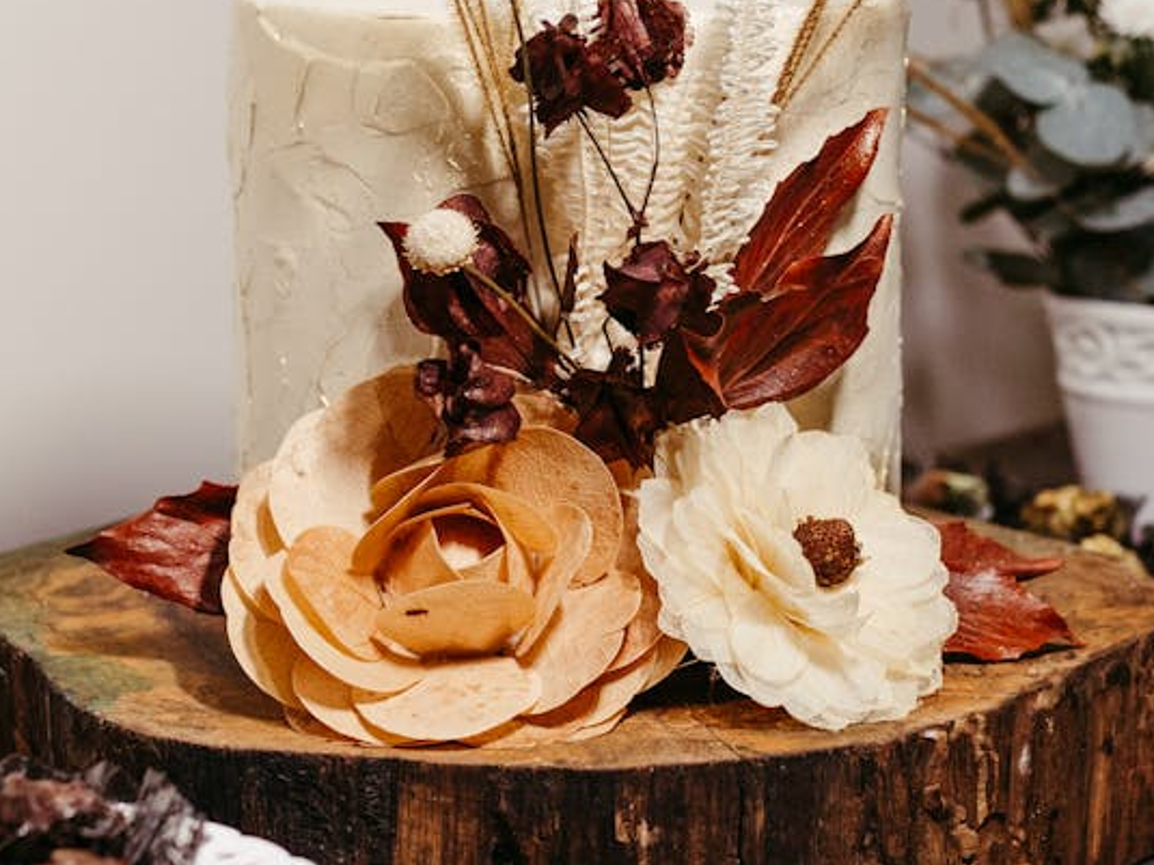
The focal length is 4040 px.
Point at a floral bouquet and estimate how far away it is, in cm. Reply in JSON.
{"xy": [605, 363], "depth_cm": 94.9}
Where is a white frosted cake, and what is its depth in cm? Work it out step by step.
Location: (423, 143)
Endpoints: (234, 173), (898, 158)
Size in the image = √((898 - 234)² + (173 - 158)²) = 664 px
Physical size ≈ 15.7 cm
Depth = focal length · physical size / size in the image = 4040 · 15.7 / 664 = 95.5 cm
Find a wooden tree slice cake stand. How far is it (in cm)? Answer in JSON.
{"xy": [641, 803], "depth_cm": 89.2}
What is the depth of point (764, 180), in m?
0.945
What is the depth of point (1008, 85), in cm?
127.9
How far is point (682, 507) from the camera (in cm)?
90.7
